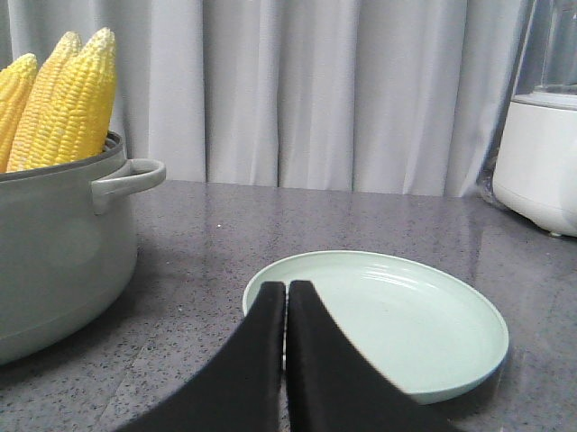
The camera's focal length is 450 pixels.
> Pixel 137,121 — depth in inches?
29.6 inches
> Pixel 253,394 — depth in inches?
2.7 inches
> Pixel 511,26 — depth in inches?
26.3 inches
> Pixel 42,198 — depth in inches?
10.7 inches
